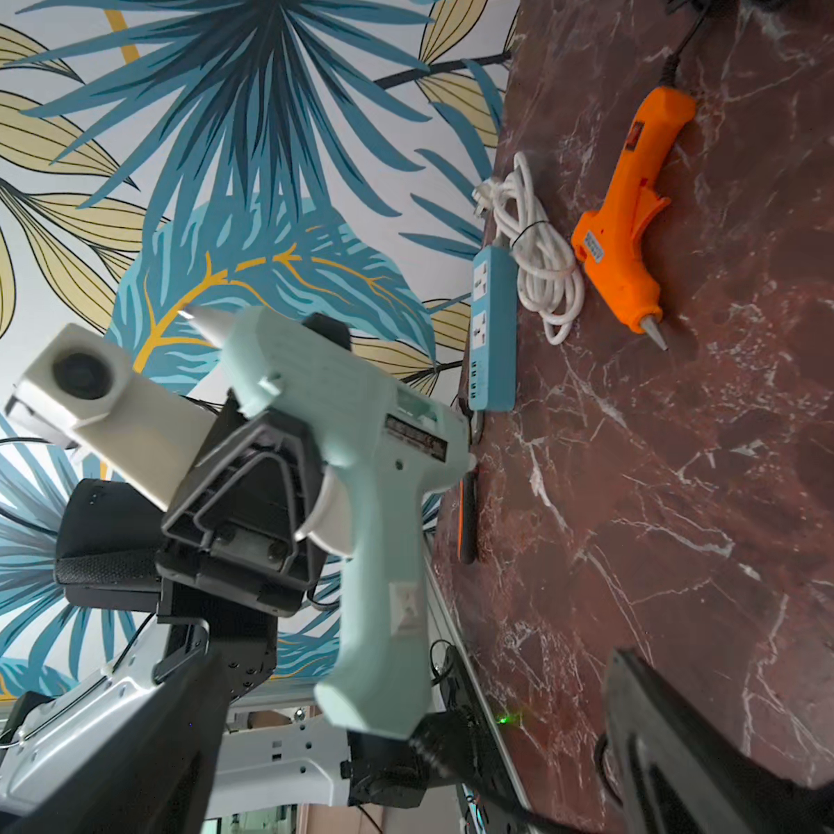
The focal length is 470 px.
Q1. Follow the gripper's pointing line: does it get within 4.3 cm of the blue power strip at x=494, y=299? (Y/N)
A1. N

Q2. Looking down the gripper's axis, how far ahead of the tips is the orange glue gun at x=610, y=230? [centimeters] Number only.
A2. 27.0

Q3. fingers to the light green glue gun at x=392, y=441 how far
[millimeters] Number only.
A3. 85

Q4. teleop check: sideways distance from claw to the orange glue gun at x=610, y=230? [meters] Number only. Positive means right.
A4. +0.131

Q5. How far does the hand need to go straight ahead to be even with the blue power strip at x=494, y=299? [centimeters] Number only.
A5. 41.1

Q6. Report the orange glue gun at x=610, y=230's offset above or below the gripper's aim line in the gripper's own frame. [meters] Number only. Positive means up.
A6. +0.048

